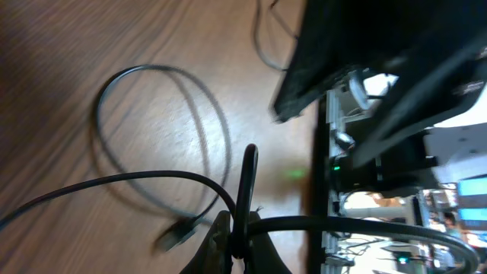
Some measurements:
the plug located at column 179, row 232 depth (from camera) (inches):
8.1
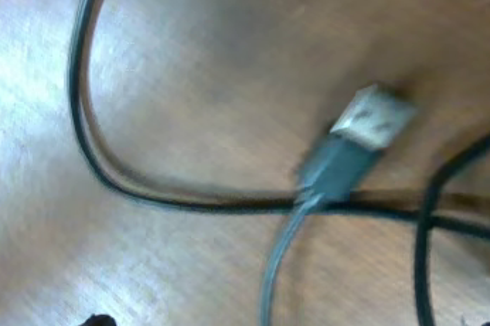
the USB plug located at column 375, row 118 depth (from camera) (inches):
4.3
